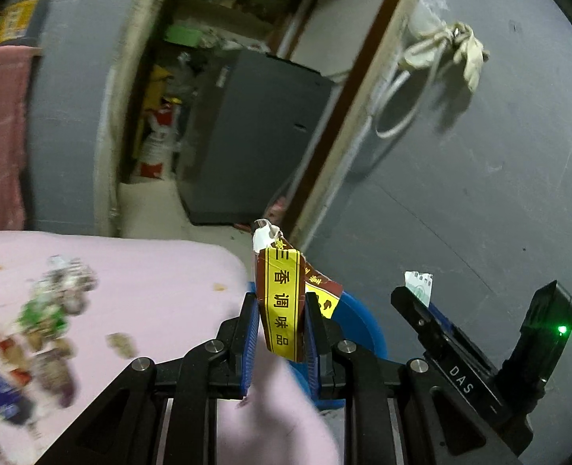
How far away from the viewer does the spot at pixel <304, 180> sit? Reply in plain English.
The depth is 93.0 cm.
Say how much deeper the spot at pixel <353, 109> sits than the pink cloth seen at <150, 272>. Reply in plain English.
It's 48.9 cm farther away.
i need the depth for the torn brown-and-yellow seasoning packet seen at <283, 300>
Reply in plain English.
That's 11.5 cm.
